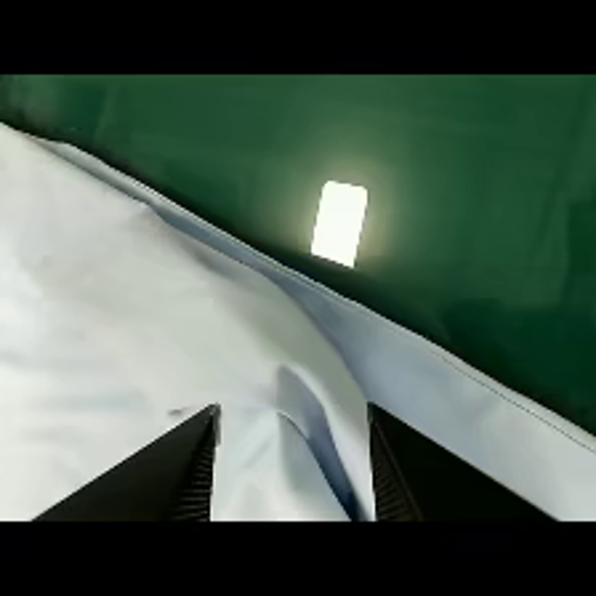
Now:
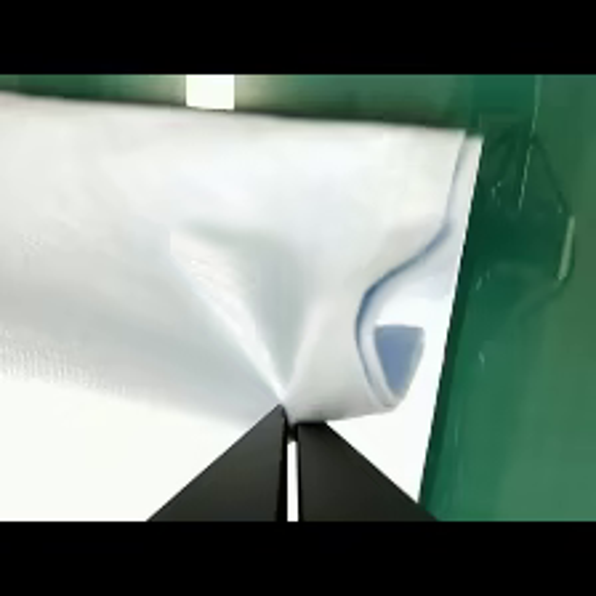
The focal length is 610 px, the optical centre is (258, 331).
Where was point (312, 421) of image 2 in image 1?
on the gripper
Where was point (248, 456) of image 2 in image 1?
on the gripper
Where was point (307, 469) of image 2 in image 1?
on the gripper
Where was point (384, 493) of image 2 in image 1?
on the gripper
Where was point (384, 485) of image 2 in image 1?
on the gripper
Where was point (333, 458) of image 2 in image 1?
on the gripper
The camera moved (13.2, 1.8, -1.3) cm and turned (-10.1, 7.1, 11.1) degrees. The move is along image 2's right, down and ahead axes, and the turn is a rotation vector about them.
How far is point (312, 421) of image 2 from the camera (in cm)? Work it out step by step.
Match in image 1: it moves with the camera, so can't triangulate
Depth by eye: about 15.2 cm
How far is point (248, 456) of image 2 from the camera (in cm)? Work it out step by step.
Match in image 1: it moves with the camera, so can't triangulate
Depth by eye: about 13.1 cm
